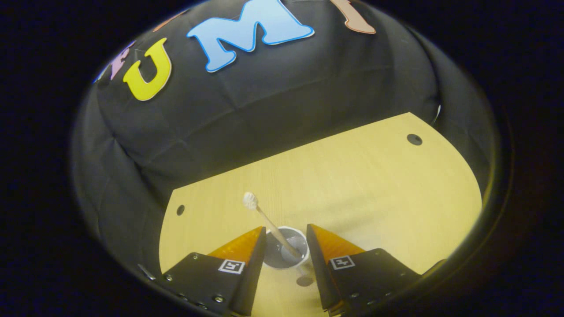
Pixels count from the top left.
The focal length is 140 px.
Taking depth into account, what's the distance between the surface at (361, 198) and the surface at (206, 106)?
554 millimeters
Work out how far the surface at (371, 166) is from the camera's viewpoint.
315 millimeters
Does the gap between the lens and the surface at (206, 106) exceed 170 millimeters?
yes
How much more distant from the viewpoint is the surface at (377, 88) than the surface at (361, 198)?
105 millimeters
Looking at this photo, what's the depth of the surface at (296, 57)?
306 millimeters
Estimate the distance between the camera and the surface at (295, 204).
321 millimeters
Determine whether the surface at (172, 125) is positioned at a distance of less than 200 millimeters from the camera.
no
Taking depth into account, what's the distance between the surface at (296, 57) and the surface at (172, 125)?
548 millimeters
